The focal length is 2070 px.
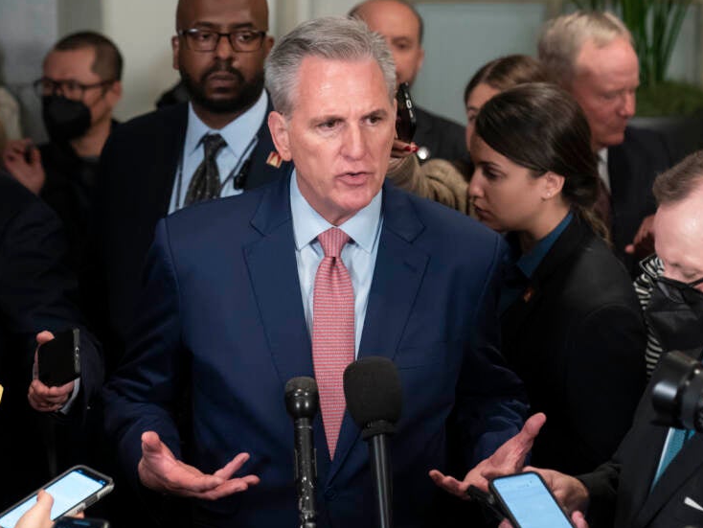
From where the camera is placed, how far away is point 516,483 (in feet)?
11.5

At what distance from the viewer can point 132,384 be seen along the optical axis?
14.1 ft

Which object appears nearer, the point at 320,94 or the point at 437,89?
the point at 320,94

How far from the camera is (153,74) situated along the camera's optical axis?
361 inches

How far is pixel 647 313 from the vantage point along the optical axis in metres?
4.23

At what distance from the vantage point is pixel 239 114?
19.7ft

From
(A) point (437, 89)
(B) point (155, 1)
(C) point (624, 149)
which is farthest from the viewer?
(A) point (437, 89)

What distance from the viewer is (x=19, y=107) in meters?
9.18

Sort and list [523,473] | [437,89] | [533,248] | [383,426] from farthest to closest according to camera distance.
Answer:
[437,89]
[533,248]
[523,473]
[383,426]

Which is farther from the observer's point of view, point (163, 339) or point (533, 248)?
point (533, 248)

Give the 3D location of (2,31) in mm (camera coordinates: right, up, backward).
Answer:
(-1540, 1026, -9116)

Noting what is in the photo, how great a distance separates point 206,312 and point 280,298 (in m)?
0.15

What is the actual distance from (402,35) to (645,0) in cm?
265

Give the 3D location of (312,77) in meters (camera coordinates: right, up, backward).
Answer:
(-0.07, 0.36, -3.98)

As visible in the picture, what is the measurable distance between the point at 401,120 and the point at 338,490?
1.30 metres

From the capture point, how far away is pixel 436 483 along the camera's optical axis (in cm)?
406

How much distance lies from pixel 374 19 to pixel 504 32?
287cm

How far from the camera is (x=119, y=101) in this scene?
914cm

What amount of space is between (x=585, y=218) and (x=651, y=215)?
1.43 meters

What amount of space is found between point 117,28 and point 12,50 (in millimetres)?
519

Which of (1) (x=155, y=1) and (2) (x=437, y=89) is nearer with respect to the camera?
(1) (x=155, y=1)

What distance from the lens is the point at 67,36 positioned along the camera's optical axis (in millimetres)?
8318

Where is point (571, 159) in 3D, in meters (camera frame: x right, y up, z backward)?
(0.58, 0.28, -5.47)
